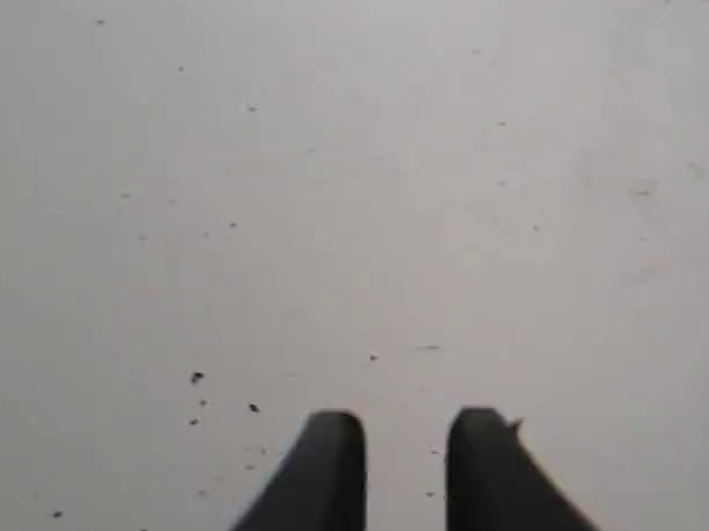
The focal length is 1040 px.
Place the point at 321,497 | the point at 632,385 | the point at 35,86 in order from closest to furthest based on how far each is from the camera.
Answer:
the point at 321,497 → the point at 35,86 → the point at 632,385

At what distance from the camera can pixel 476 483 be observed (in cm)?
9.8

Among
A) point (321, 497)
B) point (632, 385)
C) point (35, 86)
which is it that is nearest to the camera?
point (321, 497)

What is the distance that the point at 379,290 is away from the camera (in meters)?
0.254

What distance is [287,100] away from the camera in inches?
9.79

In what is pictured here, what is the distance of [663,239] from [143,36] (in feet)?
0.473

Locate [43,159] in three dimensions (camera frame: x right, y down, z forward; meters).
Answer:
(-0.069, -0.024, 0.233)

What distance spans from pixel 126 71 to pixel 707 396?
172mm

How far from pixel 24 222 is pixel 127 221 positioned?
2.2 cm

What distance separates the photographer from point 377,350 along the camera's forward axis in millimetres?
253

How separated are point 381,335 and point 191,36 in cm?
8.4

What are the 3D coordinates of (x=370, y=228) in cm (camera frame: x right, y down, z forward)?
(0.4, -0.9, 25.4)

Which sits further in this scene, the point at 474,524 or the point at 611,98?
the point at 611,98

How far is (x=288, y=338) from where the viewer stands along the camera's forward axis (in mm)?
247

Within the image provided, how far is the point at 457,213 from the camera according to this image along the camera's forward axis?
0.260 metres

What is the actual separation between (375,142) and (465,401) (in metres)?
0.068

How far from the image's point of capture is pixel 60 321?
23.3 centimetres

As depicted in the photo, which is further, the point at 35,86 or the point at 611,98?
the point at 611,98

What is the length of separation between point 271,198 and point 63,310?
0.053 meters

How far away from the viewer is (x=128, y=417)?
0.775 ft

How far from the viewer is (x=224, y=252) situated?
24.3cm

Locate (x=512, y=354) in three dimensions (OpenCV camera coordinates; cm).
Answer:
(4.0, 2.3, 26.4)
